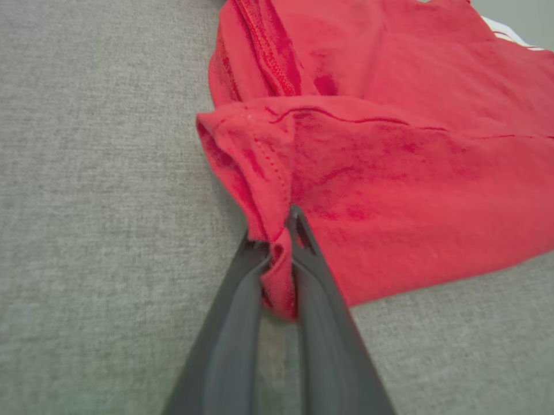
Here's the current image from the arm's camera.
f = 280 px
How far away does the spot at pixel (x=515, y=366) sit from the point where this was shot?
3.8 inches.
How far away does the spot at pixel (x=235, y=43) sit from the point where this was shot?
5.4 inches.
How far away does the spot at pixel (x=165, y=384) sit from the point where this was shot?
2.8 inches.
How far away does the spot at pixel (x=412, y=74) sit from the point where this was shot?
7.2 inches.
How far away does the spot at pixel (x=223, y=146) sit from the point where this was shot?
3.5 inches.
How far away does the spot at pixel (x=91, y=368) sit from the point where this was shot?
2.7 inches.
